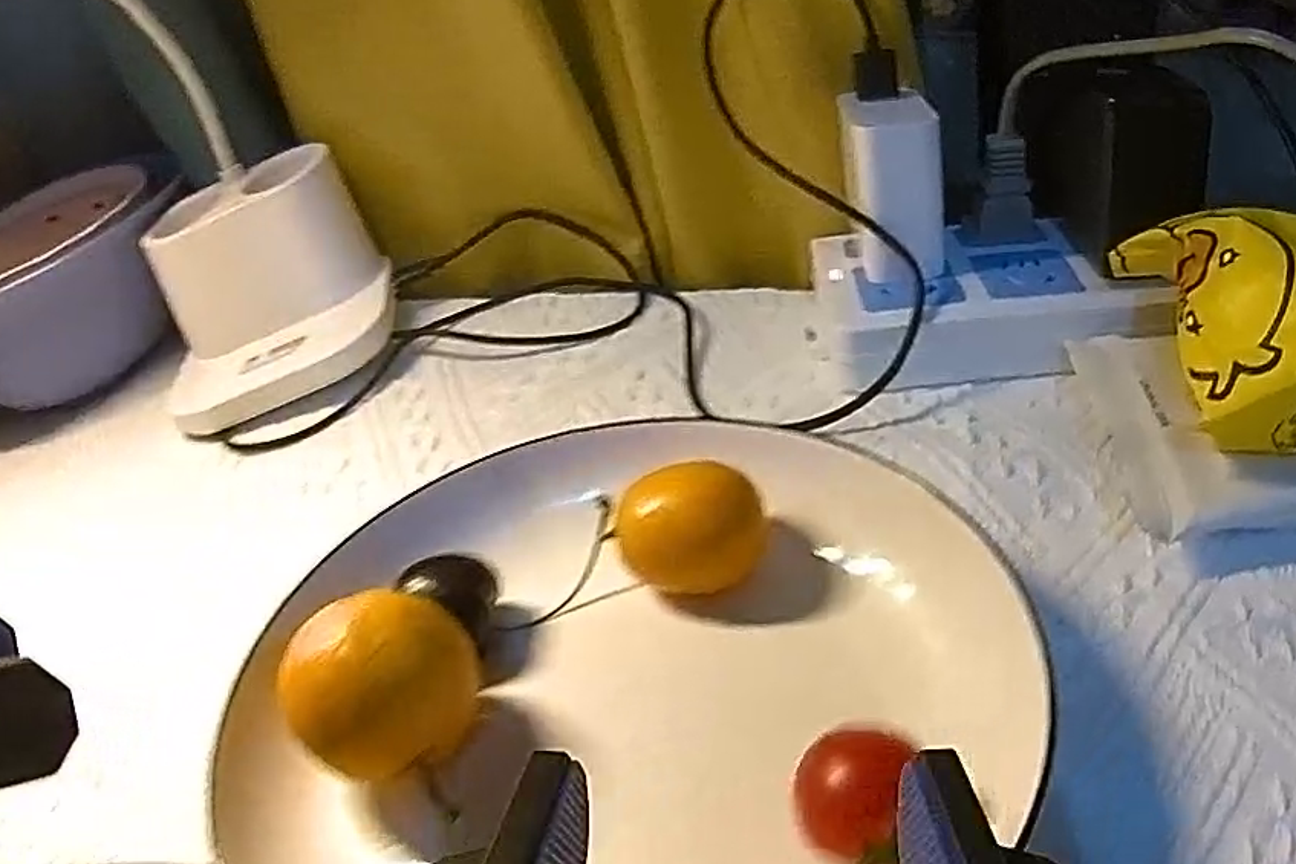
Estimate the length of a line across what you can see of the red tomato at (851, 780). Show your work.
Physical size ≈ 2.3 cm
Opposite edges: (831, 853), (865, 729)
Apparent size = sqrt((865 - 831)^2 + (853 - 729)^2) = 129 px
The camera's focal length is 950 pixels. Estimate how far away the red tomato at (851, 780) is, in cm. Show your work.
Distance = focal length * physical size / apparent size = 950 * 2.3 / 129 = 16.9 cm
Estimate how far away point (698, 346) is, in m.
0.34
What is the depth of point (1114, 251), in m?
0.26
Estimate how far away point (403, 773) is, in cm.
19.8
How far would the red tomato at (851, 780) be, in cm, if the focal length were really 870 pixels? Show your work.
Distance = focal length * physical size / apparent size = 870 * 2.3 / 129 = 15.5 cm
